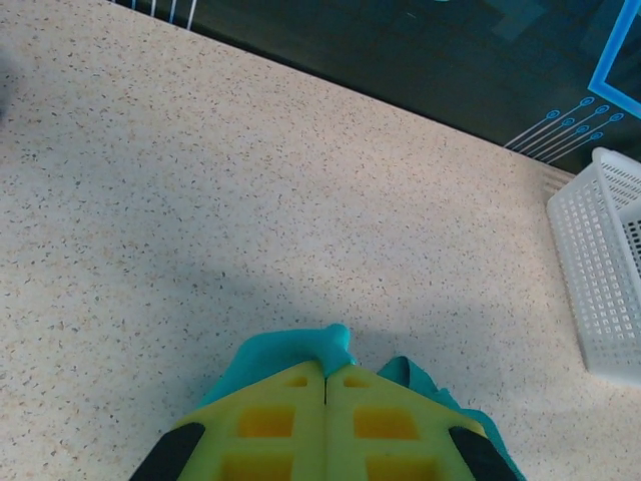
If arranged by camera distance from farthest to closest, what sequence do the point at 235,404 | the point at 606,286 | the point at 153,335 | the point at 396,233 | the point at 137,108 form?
the point at 606,286, the point at 396,233, the point at 137,108, the point at 153,335, the point at 235,404

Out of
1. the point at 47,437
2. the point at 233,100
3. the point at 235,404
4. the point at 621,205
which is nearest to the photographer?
the point at 235,404

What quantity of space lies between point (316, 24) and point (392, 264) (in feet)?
0.902

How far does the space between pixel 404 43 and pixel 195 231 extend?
12.55 inches

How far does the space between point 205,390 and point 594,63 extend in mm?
574

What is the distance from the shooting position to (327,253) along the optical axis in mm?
401

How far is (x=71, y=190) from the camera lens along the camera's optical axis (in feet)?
1.010

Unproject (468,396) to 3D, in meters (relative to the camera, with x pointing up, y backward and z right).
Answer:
(-0.171, -0.423, 0.161)

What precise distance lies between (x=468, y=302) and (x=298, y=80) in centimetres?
33.7

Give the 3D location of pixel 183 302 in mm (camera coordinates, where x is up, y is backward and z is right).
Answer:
(-51, -320, -112)

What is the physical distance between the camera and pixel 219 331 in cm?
32.5

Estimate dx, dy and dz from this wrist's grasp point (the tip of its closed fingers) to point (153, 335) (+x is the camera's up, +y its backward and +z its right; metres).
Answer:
(-0.040, -0.208, -0.131)

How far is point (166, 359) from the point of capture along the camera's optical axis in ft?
0.982

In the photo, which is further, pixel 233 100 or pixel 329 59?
pixel 329 59

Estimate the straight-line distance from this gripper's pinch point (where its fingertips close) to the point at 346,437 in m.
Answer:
0.033

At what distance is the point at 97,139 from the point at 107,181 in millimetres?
40

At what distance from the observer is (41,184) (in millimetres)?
300

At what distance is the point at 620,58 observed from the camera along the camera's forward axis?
47.3 centimetres

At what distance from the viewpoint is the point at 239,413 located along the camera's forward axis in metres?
0.069

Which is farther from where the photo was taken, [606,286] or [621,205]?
[621,205]

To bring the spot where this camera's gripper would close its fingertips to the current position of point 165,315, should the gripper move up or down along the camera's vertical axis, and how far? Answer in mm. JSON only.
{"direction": "down", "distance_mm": 26}

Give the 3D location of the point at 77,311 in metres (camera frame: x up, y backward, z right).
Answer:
(-0.052, -0.282, -0.177)

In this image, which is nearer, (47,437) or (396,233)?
(47,437)

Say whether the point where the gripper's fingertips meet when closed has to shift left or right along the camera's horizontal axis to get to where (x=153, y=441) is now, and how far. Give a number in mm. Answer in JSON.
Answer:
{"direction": "left", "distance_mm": 121}

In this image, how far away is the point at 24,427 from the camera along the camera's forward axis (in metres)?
0.248

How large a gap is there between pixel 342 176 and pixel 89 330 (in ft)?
0.947

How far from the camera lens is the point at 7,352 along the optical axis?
0.256m
